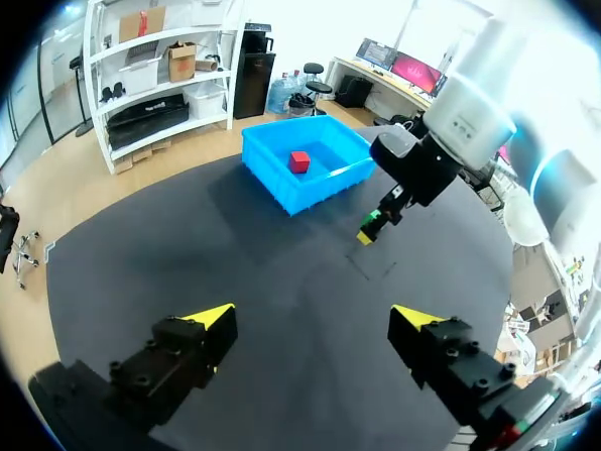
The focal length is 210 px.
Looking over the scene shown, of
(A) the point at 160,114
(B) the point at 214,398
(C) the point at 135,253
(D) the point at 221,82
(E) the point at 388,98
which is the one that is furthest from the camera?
(E) the point at 388,98

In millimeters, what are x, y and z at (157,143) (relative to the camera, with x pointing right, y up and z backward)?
(-1152, 657, -1331)

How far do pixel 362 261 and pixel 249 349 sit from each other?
0.671 ft

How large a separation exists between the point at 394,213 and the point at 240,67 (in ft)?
6.068

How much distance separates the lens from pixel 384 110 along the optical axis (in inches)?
97.35

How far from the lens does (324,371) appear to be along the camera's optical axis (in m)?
0.203

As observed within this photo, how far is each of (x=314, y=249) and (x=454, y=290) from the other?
11.31 inches

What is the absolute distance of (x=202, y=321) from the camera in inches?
3.14

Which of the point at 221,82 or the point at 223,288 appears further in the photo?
the point at 221,82

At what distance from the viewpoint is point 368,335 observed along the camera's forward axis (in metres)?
0.242

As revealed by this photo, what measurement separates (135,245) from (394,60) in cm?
299.9

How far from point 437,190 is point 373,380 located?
0.253m

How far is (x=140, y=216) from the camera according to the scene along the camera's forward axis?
27.0cm

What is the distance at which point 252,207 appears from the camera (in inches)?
12.94

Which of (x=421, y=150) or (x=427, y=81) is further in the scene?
(x=427, y=81)

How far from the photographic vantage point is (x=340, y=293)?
0.273m

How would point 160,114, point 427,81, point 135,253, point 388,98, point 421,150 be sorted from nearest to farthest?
point 421,150, point 135,253, point 160,114, point 427,81, point 388,98

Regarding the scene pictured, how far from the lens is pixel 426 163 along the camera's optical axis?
21.1 centimetres

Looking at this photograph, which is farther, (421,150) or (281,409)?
(421,150)

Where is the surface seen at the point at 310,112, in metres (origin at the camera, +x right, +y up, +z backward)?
(0.083, 1.133, -1.915)

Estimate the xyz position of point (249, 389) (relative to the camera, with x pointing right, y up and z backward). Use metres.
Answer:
(-0.058, -0.177, -0.174)

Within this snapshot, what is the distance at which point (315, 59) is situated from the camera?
191.2 centimetres

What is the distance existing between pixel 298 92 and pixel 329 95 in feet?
2.680
